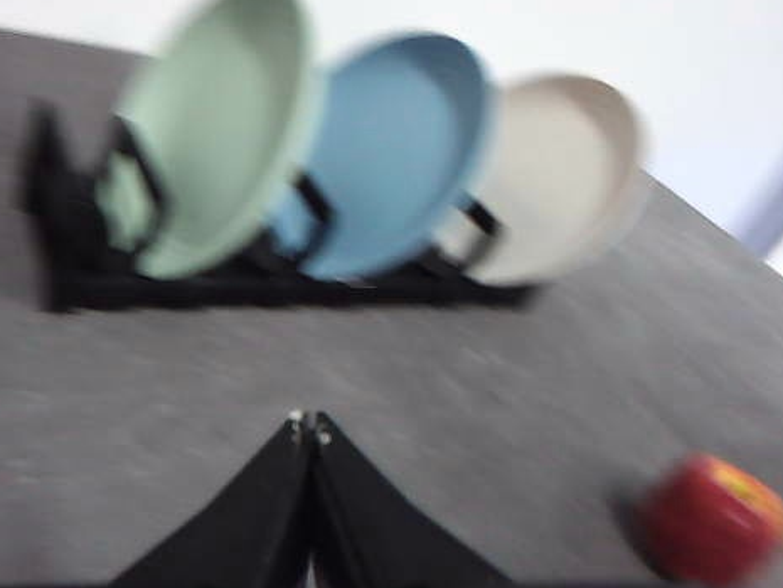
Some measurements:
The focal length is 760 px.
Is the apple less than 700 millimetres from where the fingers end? yep
